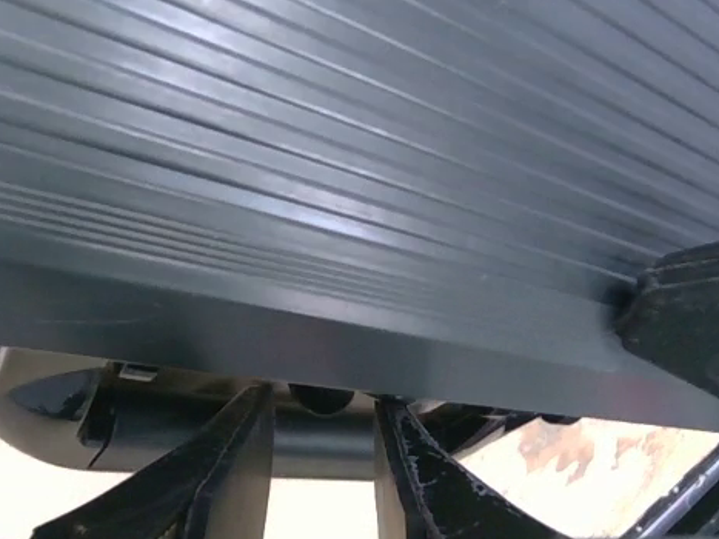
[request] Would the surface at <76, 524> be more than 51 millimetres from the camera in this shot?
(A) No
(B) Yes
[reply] (B) Yes
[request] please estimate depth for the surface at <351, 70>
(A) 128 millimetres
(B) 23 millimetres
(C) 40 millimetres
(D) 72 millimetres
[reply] (D) 72 millimetres
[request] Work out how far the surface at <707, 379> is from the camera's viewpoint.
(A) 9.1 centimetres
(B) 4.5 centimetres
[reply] (A) 9.1 centimetres
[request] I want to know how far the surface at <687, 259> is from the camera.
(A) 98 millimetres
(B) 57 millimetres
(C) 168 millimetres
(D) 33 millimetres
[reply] (A) 98 millimetres
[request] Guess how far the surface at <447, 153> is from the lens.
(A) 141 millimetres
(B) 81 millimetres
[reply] (B) 81 millimetres
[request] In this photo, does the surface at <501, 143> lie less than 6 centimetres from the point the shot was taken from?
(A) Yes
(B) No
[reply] (B) No
